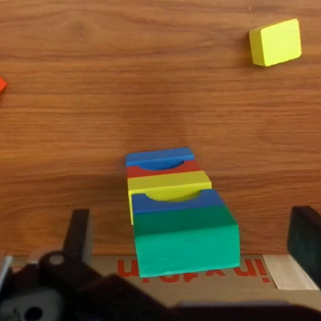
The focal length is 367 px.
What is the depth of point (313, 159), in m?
0.35
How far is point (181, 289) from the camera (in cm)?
37.8
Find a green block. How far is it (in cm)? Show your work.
Pixel: (186, 250)
Edge pixels: (135, 245), (239, 236)
Size in pixels = √((239 − 135)² + (245 − 236)²) = 104 px
True size ≈ 6.0 cm
Depth = focal length × true size / size in pixels = 367 × 6.0 / 104 = 21.2 cm
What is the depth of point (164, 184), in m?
0.27
